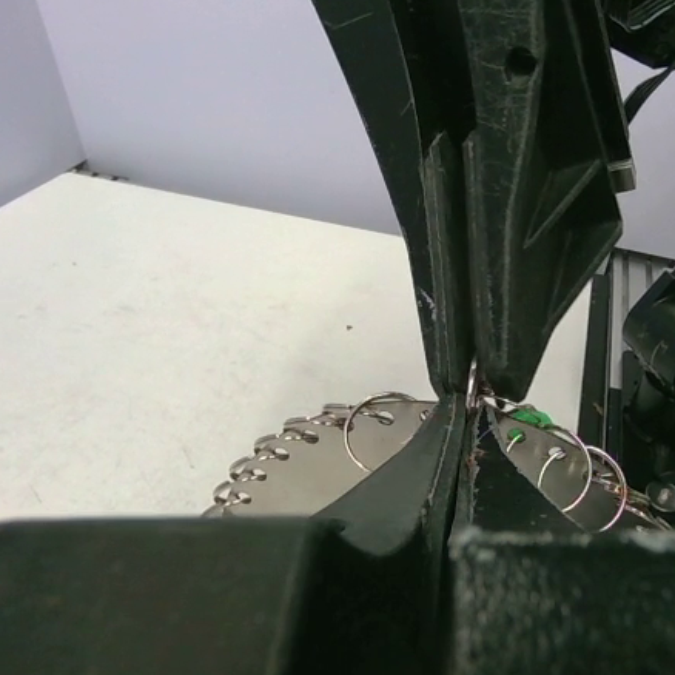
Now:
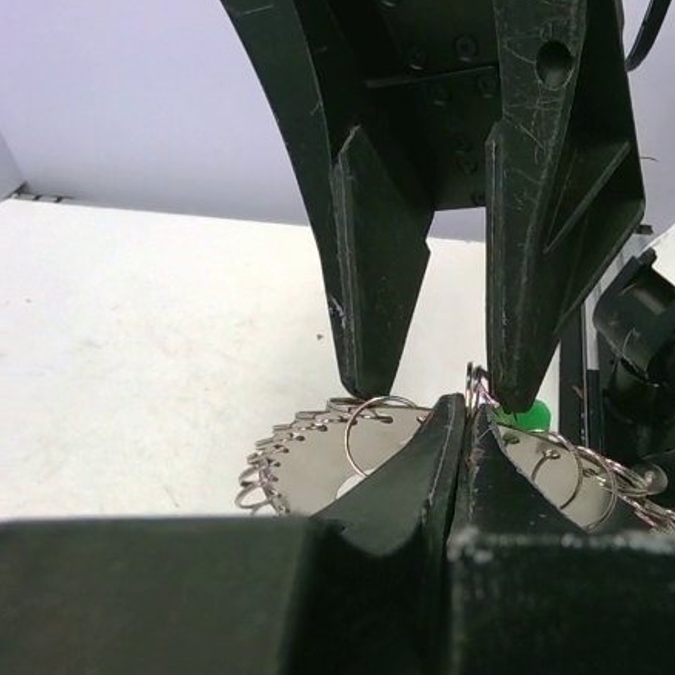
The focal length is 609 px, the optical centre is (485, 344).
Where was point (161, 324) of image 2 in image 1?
[197, 299]
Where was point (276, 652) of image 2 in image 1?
on the gripper
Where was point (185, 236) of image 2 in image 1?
[230, 223]
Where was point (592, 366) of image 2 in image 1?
[615, 384]
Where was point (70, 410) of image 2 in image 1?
[100, 367]
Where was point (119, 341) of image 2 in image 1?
[155, 309]
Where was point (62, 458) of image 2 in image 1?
[86, 409]
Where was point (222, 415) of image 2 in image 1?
[246, 388]
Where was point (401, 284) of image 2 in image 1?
moved
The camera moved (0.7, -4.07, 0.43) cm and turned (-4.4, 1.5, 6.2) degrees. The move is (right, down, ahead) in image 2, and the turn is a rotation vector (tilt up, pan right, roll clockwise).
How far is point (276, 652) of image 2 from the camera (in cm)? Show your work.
Match in image 1: it moves with the camera, so can't triangulate
Estimated depth: about 3.1 cm
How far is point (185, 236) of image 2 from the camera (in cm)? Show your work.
Match in image 1: (230, 223)
Lens distortion: small
With the camera's turn undone = (230, 223) rotated by (4.4, -1.5, -6.2) degrees = (192, 202)
Parallax in y = 202 - 236 = -34 px
Pixels from centre = 202 - 344 = -142 px
Depth = (focal length * move down - pixels from centre * move ahead) / parallax = (609 * (-4.07) - (-142) * 0.43) / (-34) = (-2478.63 - (-61.06)) / (-34) = -2417.57 / (-34) = 71.1 cm
